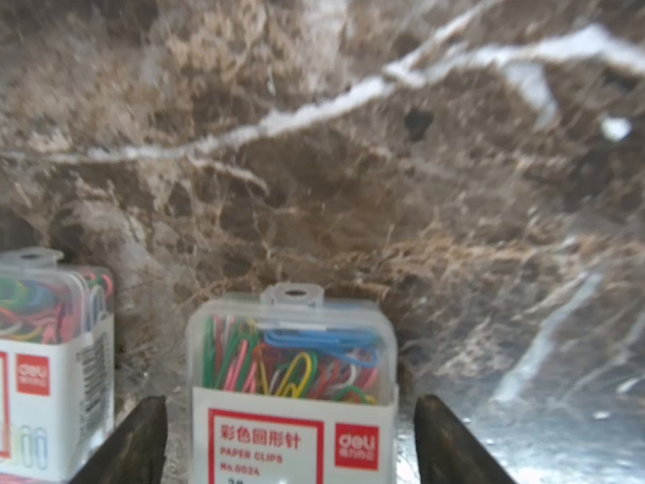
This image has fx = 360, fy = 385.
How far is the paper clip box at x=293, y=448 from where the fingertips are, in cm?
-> 1.1 cm
